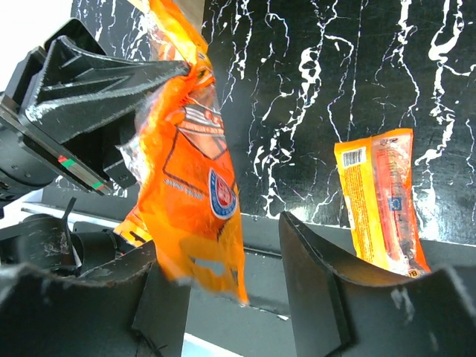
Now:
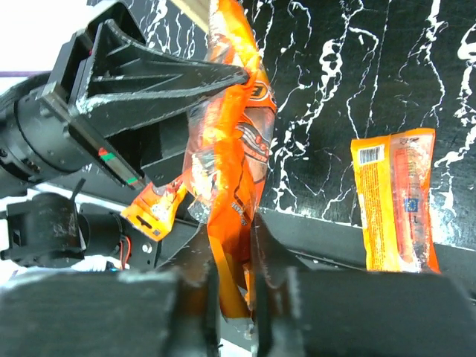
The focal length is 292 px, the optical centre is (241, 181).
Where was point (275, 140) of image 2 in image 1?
[261, 148]
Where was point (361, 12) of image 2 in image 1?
[335, 20]
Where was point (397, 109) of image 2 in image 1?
[376, 112]
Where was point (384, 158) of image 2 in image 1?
[366, 159]
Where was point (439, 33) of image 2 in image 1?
[410, 37]
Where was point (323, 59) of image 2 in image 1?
[302, 66]
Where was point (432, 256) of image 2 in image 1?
[419, 252]
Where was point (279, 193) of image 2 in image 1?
[268, 200]
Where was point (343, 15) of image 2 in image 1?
[318, 23]
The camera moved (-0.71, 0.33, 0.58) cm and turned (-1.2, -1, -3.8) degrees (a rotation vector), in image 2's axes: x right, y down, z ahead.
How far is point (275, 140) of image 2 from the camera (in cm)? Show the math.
Same point in image 1: (261, 148)
Lens distortion: small
With the camera's turn undone = (261, 148) rotated by (1.2, 1, 3.8) degrees = (269, 143)
Shift in x = 269 - 275 = -6 px, too small to triangulate
Depth by eye ≈ 34.9 cm
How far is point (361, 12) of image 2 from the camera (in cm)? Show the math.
Same point in image 1: (335, 20)
Lens distortion: small
With the camera's turn undone = (335, 20) rotated by (1.2, 1, 3.8) degrees = (353, 18)
Shift in x = 353 - 361 = -8 px, too small to triangulate
Depth by eye ≈ 31.6 cm
